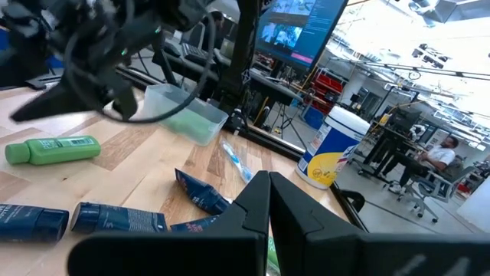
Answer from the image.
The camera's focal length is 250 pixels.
> distance camera the bottle at pixel (40, 152)
Measure in mm.
299 millimetres
